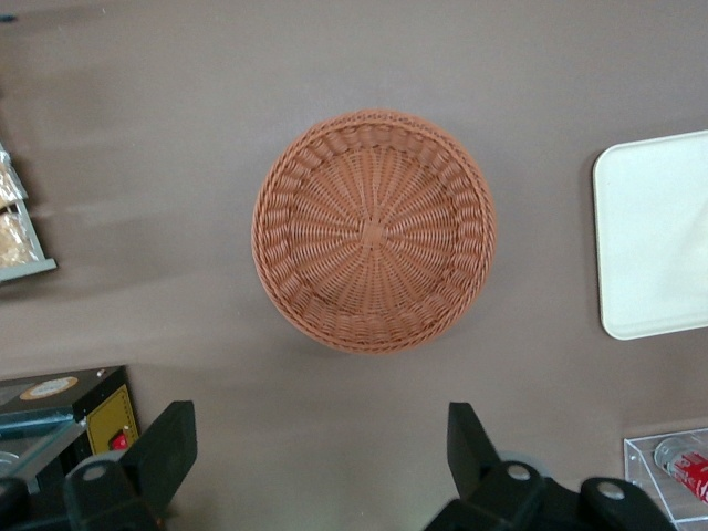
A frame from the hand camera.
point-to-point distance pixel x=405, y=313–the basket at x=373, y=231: 0.12 m
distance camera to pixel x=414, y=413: 0.61 m
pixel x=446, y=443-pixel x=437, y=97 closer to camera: pixel x=437, y=97
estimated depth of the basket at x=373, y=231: 0.56 m
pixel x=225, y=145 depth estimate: 0.55 m
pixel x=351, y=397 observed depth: 0.61 m
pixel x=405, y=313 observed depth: 0.57 m
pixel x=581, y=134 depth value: 0.55 m
